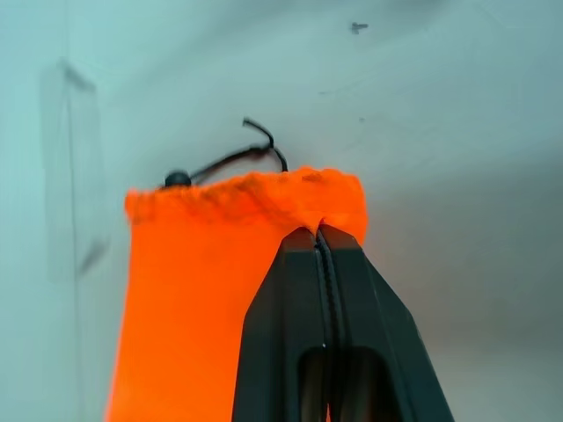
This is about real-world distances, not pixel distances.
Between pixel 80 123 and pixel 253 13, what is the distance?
5.20 inches

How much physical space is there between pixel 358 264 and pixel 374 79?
0.114m

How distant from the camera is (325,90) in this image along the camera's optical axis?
165 mm

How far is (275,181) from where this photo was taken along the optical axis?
4.67 inches

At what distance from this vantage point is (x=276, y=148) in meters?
0.165

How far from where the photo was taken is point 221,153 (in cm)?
17.6

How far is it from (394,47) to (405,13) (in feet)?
0.056

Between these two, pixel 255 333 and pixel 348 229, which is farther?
pixel 348 229

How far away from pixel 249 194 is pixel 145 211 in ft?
0.198

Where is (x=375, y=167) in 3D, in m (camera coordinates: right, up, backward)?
(0.039, 0.019, -0.147)

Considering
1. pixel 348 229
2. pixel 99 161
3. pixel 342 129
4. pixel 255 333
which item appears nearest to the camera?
pixel 255 333

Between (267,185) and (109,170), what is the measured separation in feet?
0.444

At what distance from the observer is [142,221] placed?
161 millimetres

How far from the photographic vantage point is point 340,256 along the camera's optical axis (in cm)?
7.4

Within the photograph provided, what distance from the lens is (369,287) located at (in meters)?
0.067

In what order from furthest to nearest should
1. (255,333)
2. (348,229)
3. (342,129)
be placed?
(342,129) → (348,229) → (255,333)

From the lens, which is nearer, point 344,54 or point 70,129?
point 344,54

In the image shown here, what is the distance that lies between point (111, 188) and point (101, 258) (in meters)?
0.041

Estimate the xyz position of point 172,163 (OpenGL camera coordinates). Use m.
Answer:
(-0.060, 0.026, -0.188)

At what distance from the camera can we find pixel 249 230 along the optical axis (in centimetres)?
12.9

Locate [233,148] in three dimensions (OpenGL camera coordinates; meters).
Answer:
(-0.025, 0.032, -0.174)

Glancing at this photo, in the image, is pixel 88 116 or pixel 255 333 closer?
pixel 255 333

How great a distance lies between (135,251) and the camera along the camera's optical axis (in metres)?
0.162
